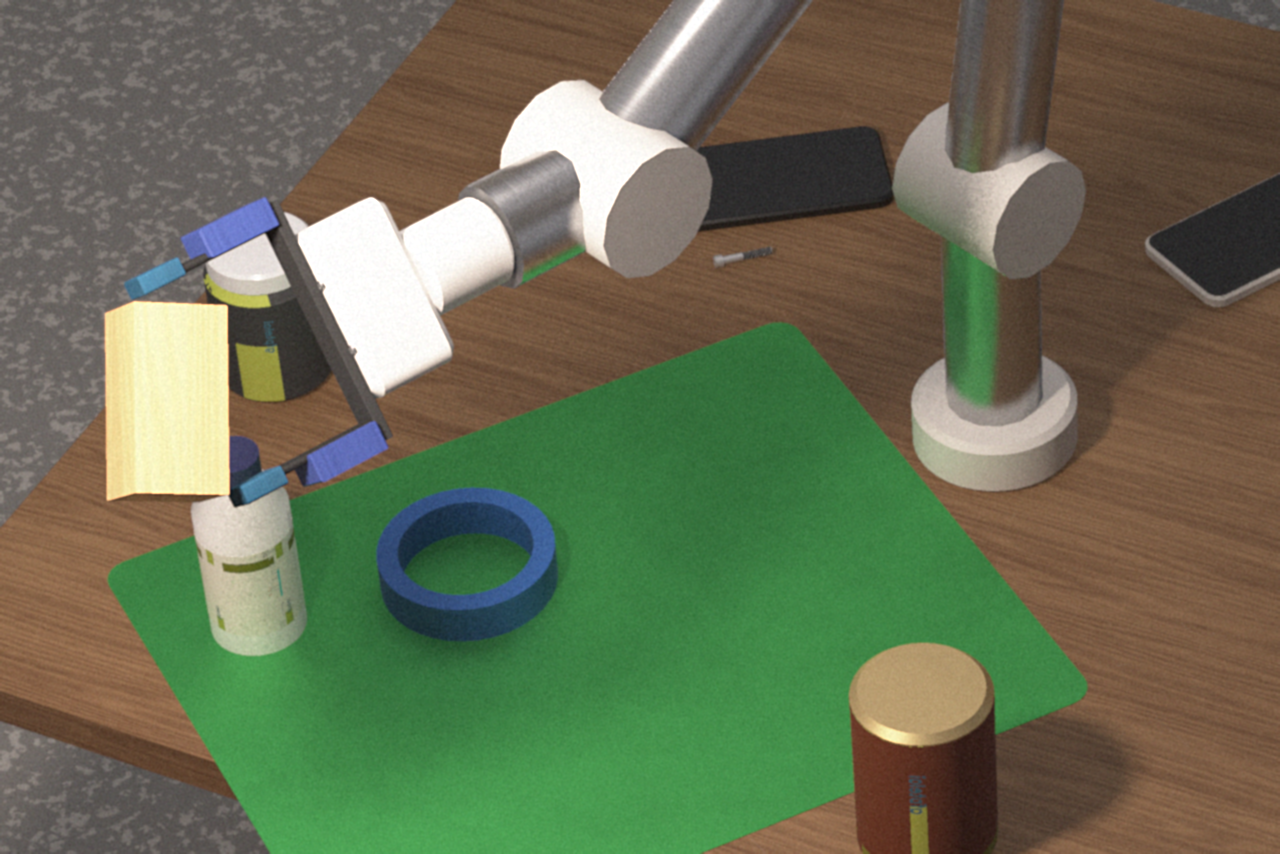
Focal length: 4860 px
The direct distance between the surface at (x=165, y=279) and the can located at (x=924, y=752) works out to 0.47 m.
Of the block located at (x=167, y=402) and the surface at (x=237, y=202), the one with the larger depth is the surface at (x=237, y=202).
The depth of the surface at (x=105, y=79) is 4.11 m.
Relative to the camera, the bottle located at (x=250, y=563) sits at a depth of 2.64 m.
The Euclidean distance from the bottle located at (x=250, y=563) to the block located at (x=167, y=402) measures 0.39 m.
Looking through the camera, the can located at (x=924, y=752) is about 2.45 m away.
